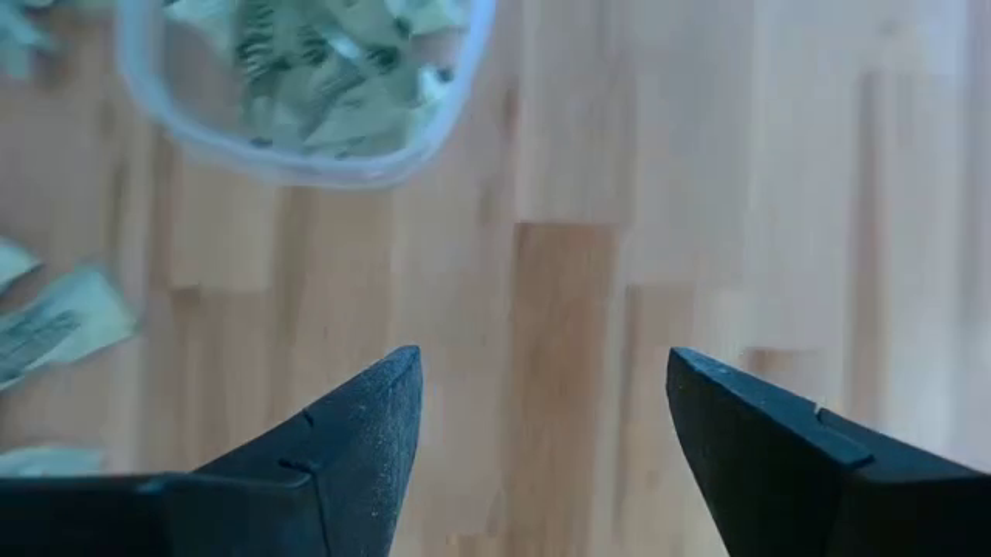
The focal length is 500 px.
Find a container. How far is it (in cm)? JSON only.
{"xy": [160, 56], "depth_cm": 17.8}
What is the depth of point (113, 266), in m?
0.177
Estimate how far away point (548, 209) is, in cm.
18.8
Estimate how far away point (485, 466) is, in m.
0.186
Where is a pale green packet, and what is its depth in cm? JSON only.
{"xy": [78, 319], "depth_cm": 17.1}
